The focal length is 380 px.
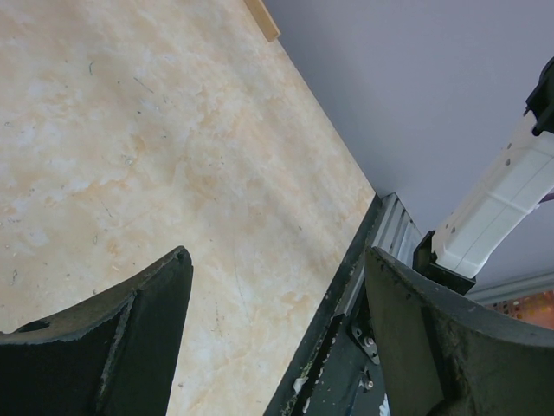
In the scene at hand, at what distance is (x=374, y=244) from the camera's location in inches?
25.63

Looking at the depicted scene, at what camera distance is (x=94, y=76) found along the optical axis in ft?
1.18

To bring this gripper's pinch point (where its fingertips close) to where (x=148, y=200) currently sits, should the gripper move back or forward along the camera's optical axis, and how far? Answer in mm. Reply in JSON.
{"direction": "forward", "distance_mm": 200}

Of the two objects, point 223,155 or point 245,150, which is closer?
point 223,155

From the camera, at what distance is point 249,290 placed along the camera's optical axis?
40.0 cm

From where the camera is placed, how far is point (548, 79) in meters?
0.34

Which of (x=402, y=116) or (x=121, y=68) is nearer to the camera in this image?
(x=121, y=68)

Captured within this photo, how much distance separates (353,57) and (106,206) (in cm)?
57.6

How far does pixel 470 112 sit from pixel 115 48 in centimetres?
60.3

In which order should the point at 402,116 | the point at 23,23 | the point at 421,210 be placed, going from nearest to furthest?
the point at 23,23 → the point at 402,116 → the point at 421,210

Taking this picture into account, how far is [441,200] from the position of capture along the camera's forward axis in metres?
0.79

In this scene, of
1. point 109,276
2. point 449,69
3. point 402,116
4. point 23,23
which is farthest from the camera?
point 402,116

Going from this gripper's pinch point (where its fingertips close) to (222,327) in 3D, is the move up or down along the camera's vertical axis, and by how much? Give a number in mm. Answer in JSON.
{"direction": "down", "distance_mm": 94}

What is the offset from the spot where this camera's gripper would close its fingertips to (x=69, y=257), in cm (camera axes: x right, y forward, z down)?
(-15.6, 13.0, 1.8)

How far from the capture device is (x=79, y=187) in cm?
30.5

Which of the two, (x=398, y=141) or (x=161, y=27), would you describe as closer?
(x=161, y=27)

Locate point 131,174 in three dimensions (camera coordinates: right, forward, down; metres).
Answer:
(-0.135, 0.346, -0.031)

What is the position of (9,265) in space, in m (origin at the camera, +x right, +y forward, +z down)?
(-0.179, 0.249, 0.039)

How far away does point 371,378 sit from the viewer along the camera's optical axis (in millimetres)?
482

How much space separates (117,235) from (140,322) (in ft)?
0.79

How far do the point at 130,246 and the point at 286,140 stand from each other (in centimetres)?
32.3

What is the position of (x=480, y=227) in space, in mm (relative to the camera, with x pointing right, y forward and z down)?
(229, 417, 22)

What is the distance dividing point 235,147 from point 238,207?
86 mm

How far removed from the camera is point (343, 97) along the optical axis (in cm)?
76.4

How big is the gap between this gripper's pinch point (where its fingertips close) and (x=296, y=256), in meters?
0.34

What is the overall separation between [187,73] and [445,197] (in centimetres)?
58.0

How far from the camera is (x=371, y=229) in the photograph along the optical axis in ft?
2.25
